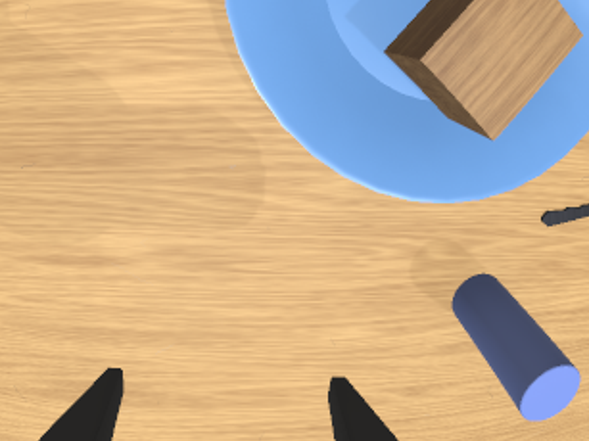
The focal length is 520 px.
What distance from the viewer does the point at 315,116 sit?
0.18m

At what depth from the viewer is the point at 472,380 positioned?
25.5cm

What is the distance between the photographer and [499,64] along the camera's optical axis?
5.88 inches

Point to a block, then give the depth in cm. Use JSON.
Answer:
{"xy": [486, 43], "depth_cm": 14.6}

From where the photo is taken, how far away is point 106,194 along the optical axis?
196mm

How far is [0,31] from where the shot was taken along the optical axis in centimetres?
16.7

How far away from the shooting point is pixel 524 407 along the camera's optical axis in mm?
168

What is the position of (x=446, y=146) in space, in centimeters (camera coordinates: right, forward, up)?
(5.8, 19.3, 2.8)

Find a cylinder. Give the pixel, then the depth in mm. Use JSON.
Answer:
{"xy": [515, 348], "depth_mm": 181}

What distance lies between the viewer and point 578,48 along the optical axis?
0.605 feet

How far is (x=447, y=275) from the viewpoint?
0.23m
